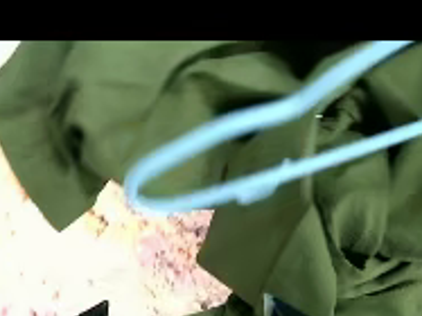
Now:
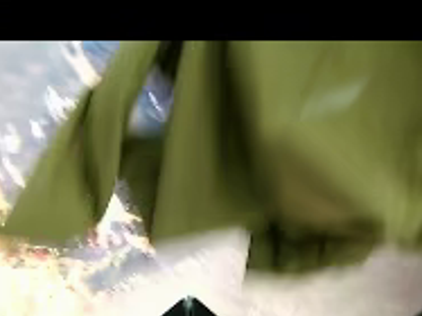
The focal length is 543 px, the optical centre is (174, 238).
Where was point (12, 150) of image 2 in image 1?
out of view
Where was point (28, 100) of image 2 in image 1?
out of view
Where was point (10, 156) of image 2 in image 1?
out of view
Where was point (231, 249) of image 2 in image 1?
out of view
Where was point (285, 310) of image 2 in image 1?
out of view
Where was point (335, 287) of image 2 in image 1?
out of view
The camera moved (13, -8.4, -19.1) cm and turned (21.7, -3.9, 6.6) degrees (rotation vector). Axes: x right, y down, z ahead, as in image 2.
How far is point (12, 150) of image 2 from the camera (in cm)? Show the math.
In image 1: out of view, so can't triangulate
Estimated depth ≈ 61.9 cm
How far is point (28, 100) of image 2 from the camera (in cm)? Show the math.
In image 1: out of view, so can't triangulate
Estimated depth ≈ 64.9 cm
